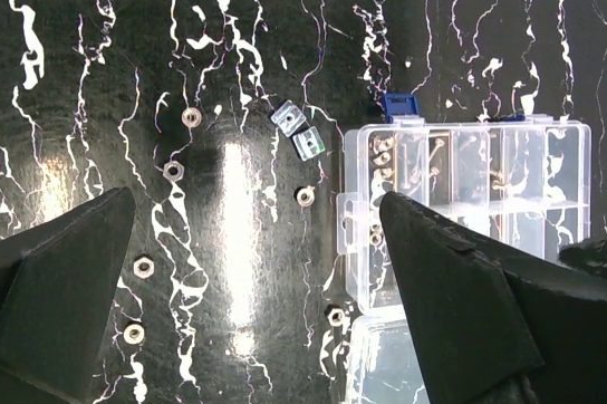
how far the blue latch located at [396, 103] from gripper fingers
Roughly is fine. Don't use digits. Twenty-one centimetres.
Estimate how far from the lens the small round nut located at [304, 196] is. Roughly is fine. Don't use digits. Thirty-two centimetres.
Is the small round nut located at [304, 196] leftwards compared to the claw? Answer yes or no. No.
